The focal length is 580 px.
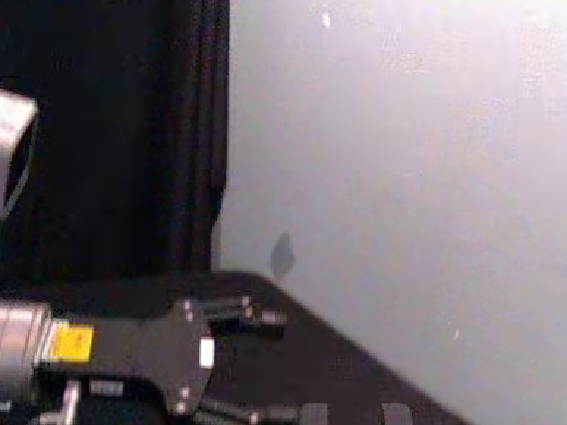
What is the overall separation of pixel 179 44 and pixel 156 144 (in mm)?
165

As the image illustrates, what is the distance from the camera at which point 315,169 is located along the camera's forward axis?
0.755 metres

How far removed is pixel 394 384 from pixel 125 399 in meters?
0.339

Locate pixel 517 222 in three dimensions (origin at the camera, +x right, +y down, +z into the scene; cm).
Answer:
(20.4, 0.8, 48.7)

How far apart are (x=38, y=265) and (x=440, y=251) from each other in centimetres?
66.9

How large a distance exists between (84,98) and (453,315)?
0.659 m

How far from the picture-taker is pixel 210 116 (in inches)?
37.70

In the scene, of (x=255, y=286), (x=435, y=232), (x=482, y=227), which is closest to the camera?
(x=482, y=227)

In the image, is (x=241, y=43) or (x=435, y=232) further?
(x=241, y=43)

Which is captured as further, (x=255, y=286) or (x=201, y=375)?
(x=255, y=286)

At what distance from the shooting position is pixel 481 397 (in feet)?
1.722

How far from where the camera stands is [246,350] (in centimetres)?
65.1

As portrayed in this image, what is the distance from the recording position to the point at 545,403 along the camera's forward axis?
46.5 cm

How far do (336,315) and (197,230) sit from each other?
359mm

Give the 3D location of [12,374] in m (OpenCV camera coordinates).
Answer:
(-0.146, 0.088, 0.319)

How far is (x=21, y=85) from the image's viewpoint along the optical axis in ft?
2.901

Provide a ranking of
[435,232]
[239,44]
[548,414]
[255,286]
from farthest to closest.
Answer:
[239,44] > [255,286] > [435,232] > [548,414]

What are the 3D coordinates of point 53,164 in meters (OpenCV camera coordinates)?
(-0.354, -0.073, 0.924)

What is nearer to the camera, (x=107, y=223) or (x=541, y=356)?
(x=541, y=356)

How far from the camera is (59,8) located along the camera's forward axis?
88.2 cm

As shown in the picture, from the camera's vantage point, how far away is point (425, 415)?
54.2cm

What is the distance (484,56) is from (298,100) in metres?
0.316

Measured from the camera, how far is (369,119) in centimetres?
65.6
